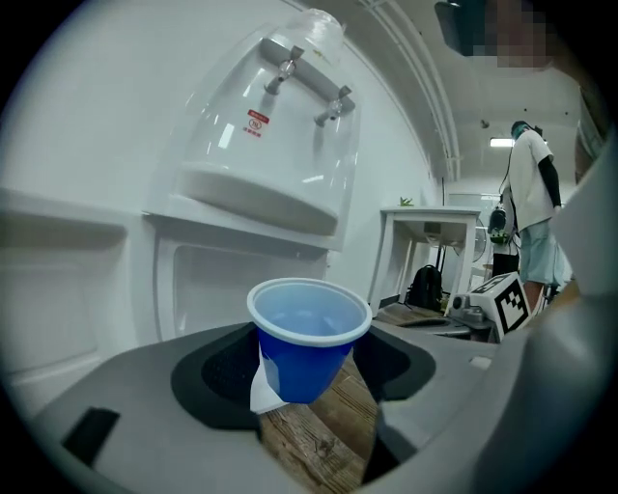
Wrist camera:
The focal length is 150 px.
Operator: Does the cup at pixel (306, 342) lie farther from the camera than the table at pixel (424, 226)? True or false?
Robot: false
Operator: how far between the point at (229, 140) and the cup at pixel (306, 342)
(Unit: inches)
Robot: 9.2
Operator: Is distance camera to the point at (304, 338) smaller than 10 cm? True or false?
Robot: true
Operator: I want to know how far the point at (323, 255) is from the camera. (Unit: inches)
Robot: 11.8
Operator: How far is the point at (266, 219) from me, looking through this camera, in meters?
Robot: 0.170
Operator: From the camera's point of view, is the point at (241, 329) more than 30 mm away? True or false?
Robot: true
